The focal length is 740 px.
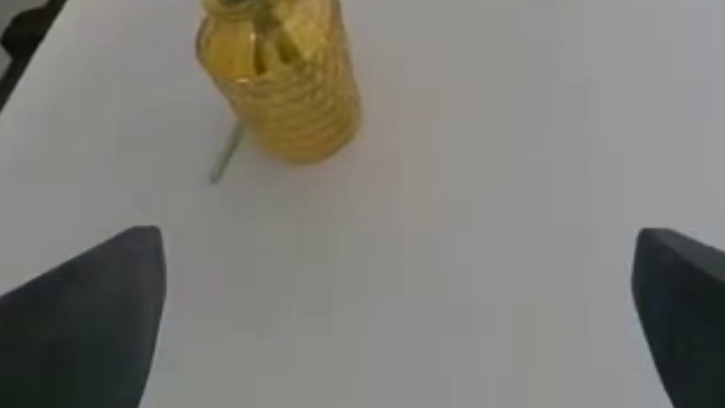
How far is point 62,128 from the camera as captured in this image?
1.491 ft

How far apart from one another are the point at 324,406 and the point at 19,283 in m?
0.19

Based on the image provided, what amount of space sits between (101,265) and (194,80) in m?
0.38

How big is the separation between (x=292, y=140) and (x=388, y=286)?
90 mm

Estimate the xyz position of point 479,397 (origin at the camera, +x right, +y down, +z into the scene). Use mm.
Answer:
(45, 75, 297)

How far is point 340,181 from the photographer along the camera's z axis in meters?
0.38

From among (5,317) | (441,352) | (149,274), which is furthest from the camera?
(441,352)

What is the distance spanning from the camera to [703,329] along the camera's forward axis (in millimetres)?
92

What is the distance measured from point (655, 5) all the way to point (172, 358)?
305mm

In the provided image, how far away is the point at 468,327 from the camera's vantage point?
0.32m

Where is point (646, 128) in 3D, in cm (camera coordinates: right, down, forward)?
(13.3, -3.6, 34.9)

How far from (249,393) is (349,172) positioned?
119 millimetres

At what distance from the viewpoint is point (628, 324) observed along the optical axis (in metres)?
0.30

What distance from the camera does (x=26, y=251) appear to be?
1.315 feet

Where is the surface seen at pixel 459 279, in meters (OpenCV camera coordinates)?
(0.042, 0.032, 0.329)

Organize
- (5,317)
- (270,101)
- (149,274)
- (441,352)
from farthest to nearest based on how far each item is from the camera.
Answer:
(270,101) → (441,352) → (149,274) → (5,317)

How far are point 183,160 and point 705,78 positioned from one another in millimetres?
275

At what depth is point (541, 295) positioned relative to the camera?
1.032ft

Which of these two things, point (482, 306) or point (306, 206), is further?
point (306, 206)

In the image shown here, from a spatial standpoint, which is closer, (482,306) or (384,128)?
(482,306)

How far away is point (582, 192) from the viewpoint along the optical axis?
33.8 centimetres

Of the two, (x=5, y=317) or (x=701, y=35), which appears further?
(x=701, y=35)

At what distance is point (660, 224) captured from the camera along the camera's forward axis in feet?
1.05
